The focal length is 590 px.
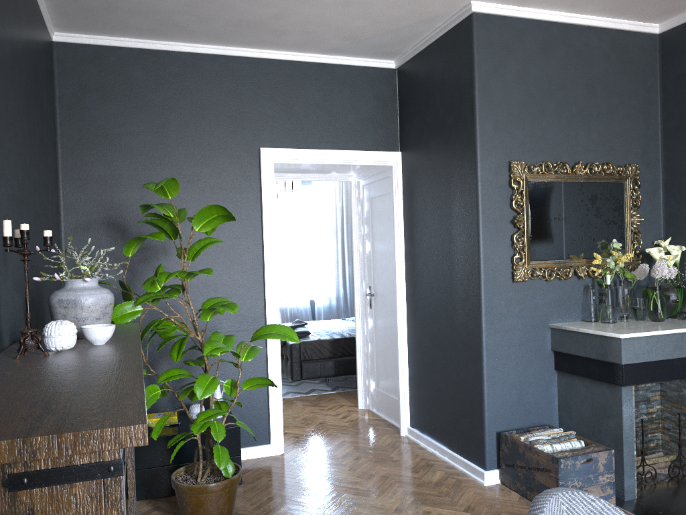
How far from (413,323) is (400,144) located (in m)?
1.42

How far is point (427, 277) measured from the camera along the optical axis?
14.4ft

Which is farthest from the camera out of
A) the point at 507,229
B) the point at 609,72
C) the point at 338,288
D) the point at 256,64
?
the point at 338,288

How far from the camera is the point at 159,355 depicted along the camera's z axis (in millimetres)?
4171

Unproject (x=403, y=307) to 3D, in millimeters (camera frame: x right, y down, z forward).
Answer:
(485, 323, 4753)

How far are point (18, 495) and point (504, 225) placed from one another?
324cm

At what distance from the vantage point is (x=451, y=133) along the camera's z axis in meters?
3.99

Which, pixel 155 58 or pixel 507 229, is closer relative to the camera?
pixel 507 229

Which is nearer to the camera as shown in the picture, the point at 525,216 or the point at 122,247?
the point at 525,216

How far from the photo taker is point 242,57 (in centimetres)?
435

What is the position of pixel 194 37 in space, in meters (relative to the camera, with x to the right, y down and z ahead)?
(-1.02, -1.58, 4.09)

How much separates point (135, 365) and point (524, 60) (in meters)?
3.20

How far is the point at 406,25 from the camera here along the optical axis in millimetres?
4013

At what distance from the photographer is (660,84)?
4187mm

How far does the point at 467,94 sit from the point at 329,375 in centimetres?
360

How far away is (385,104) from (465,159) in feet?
3.86

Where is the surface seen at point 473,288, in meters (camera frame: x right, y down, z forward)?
(0.83, 0.14, 3.81)

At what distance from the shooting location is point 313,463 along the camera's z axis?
421 centimetres

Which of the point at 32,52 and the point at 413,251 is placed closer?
the point at 32,52

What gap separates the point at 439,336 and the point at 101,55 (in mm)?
3038

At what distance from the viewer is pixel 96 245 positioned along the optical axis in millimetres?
4030

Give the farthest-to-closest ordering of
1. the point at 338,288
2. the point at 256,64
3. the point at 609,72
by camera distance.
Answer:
the point at 338,288 > the point at 256,64 > the point at 609,72

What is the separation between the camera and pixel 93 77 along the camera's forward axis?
402cm
